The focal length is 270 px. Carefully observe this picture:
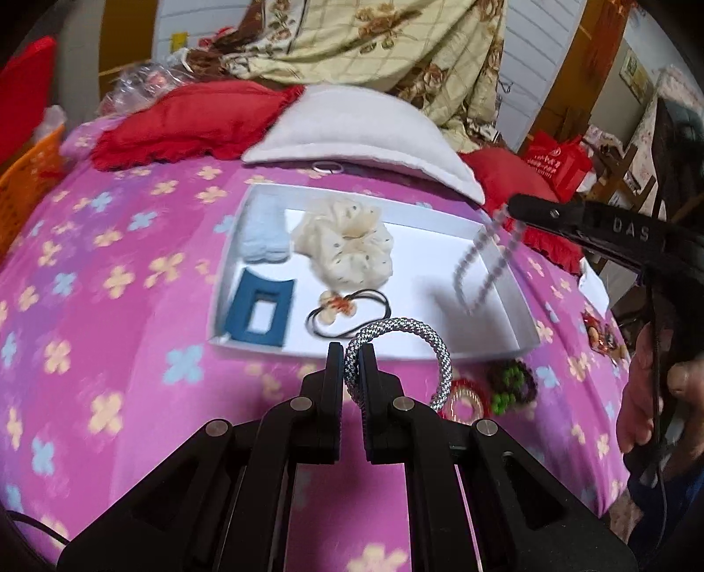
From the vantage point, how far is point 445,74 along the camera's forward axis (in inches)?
27.01

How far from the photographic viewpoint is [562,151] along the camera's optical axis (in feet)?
2.77

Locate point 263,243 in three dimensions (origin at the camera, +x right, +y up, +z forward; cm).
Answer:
(-7.9, 4.1, 24.1)

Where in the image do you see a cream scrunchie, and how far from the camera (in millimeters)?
[348, 246], 265 millimeters

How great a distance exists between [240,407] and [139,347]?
0.10m

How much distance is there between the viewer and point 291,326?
23.0cm

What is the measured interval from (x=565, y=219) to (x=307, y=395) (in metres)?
0.15

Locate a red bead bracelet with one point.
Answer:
(464, 398)

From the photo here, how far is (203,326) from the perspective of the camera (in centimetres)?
20.9

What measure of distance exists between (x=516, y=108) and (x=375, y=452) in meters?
1.45

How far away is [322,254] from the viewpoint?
9.97 inches

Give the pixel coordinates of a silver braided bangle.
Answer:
(423, 343)

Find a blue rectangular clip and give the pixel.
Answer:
(260, 314)

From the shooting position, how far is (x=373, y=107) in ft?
1.32

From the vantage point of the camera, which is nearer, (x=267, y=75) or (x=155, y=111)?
(x=155, y=111)

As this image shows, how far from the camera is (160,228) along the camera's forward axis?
25.9 cm

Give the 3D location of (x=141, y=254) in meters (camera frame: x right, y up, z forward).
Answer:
(-0.225, 0.037, 0.232)

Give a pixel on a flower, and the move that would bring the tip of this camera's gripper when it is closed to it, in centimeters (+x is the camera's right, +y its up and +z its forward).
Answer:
(339, 307), offset (-0.8, 1.7, 11.5)

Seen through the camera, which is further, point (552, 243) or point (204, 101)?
point (552, 243)

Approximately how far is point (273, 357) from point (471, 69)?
1.08m

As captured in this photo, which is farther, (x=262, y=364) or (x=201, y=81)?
(x=201, y=81)

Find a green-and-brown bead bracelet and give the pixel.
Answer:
(513, 387)

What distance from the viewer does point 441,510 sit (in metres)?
0.04
